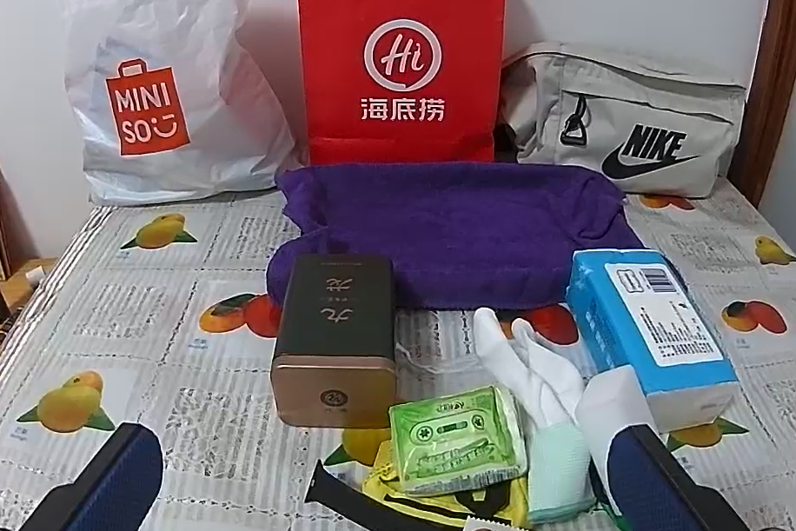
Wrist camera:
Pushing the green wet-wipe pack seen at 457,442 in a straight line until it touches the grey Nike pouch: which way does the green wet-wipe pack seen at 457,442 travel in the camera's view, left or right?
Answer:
right
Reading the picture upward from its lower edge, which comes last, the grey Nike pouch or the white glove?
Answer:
the grey Nike pouch
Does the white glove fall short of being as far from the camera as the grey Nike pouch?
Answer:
yes
